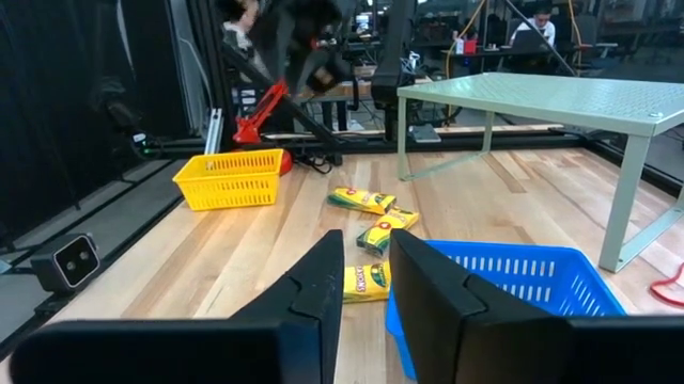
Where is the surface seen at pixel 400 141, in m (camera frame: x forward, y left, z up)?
(0.566, -0.097, 0.077)

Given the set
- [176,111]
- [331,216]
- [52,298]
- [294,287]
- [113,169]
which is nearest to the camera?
[294,287]

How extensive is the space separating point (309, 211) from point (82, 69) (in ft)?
10.445

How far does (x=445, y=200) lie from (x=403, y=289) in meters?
0.443

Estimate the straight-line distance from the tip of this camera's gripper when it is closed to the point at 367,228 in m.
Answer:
0.347

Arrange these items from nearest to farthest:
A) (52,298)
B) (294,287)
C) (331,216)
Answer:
(294,287) → (52,298) → (331,216)

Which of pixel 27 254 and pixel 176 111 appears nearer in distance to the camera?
pixel 27 254

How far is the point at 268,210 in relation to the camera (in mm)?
516

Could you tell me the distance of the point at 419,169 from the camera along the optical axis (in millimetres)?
631

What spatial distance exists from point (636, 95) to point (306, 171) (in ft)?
1.601

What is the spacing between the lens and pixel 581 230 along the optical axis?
41.4 cm

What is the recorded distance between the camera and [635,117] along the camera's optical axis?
301 mm

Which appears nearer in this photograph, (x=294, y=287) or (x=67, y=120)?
(x=294, y=287)

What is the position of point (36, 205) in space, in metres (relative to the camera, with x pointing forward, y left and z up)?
(2.365, 2.103, -0.120)

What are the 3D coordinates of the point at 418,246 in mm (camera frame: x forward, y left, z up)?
(91, -20, -15)

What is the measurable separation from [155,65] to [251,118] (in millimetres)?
3323

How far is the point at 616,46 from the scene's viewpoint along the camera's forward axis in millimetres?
3347

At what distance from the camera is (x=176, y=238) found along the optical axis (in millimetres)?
459

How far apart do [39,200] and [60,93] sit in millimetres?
813

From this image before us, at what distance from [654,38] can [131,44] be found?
16.114 ft

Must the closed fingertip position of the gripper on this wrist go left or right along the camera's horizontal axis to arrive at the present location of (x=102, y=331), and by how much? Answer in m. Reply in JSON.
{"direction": "left", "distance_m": 0.033}

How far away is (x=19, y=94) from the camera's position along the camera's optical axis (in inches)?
88.82

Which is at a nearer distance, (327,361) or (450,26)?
(327,361)

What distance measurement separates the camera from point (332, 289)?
71 mm

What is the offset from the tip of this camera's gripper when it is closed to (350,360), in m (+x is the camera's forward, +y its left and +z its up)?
(0.166, 0.003, -0.119)

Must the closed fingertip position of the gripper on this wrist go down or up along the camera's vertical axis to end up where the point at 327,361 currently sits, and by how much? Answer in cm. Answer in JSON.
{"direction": "down", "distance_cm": 1.7}

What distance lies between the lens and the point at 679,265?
0.347 metres
